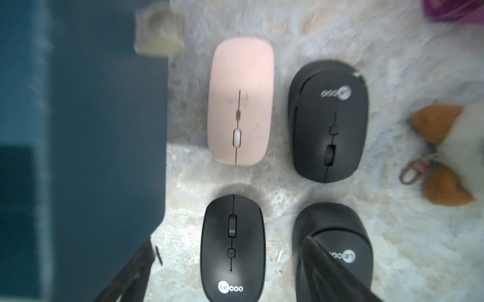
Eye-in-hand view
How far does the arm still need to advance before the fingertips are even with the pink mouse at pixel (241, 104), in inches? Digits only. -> 3.3
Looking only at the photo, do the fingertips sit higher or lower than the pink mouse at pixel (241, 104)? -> lower
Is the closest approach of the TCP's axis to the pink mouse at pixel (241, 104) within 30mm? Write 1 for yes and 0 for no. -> 0
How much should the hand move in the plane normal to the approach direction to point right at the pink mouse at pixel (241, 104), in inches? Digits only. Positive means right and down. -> (0.3, -2.2)
